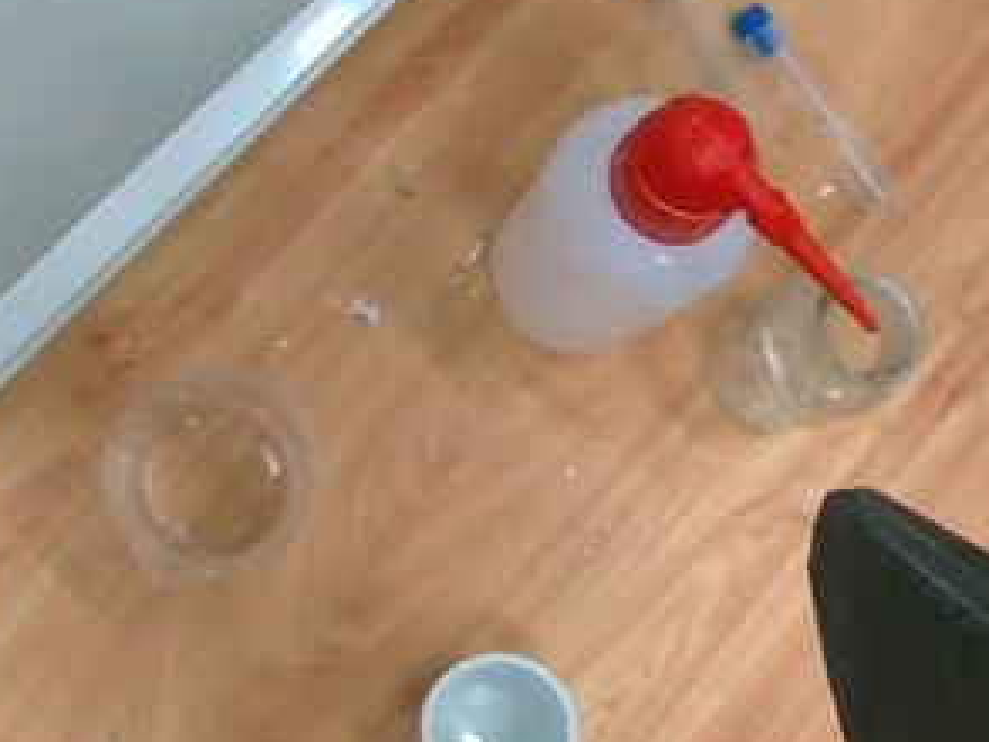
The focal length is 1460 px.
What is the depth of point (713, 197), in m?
0.347
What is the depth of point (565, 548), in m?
0.472
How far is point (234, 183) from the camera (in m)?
0.481
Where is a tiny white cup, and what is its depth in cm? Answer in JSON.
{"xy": [501, 706], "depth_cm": 43.4}
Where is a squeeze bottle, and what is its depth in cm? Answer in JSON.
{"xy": [622, 234], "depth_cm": 37.5}
